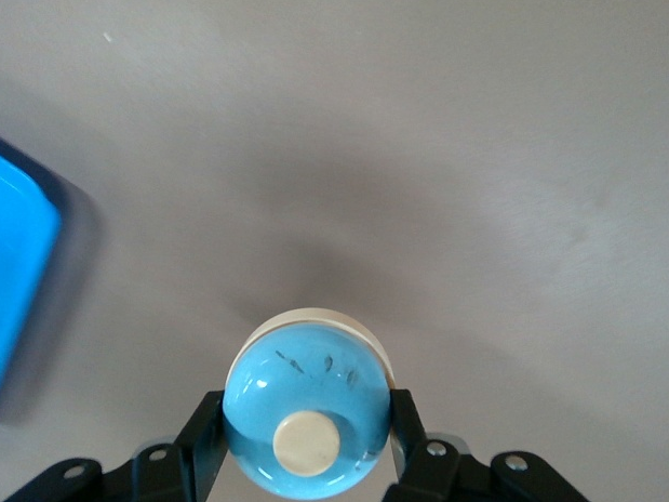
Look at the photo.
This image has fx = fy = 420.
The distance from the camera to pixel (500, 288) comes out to 24.8 cm.
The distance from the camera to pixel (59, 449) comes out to 34.1 cm.
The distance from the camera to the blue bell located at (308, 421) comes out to 12.2 cm.
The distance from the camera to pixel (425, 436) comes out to 12.0 cm.
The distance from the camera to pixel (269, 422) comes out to 12.5 cm.
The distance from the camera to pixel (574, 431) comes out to 24.8 cm.
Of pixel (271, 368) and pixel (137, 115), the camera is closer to pixel (271, 368).
